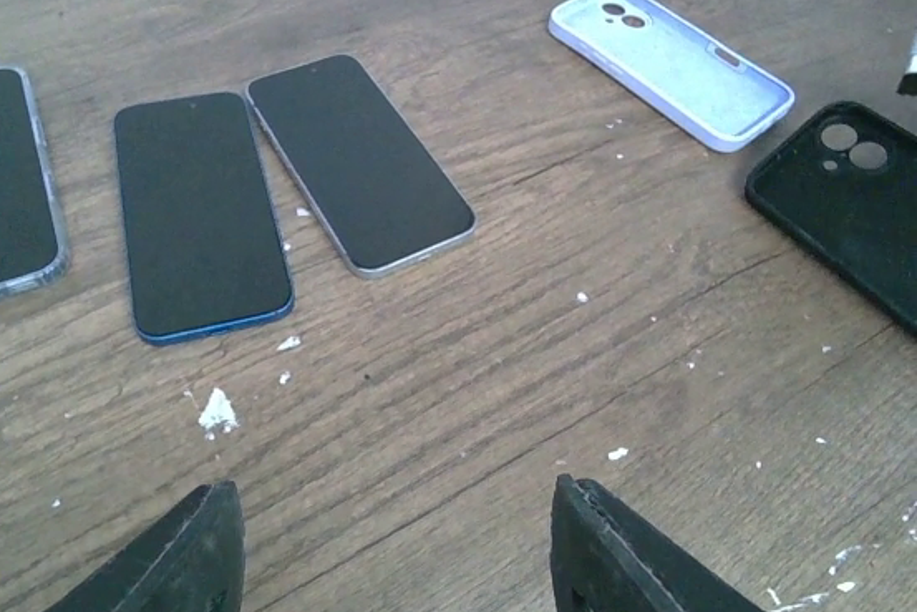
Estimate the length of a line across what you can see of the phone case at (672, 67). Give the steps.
Actual size ≈ 15.5 cm
Edge pixels: (569, 0), (767, 128)
Size in the image = √((767 − 569)² + (128 − 0)²) = 236 px
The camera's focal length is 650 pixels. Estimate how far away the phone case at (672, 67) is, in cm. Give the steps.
Depth = focal length × actual size / size in the image = 650 × 15.5 / 236 = 42.7 cm
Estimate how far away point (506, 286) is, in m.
0.316
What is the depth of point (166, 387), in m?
0.273
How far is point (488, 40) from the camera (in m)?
0.423
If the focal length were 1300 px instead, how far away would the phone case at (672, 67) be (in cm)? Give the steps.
Depth = focal length × actual size / size in the image = 1300 × 15.5 / 236 = 85.4 cm
